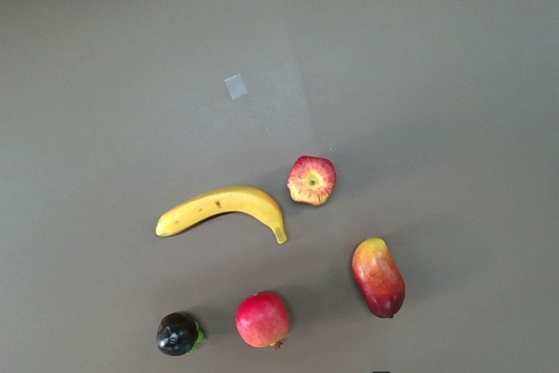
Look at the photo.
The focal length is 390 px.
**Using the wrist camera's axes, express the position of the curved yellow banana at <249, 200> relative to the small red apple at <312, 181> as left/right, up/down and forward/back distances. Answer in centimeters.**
8.6 cm left, 2.3 cm down and 3.7 cm forward

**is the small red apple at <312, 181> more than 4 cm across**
Yes

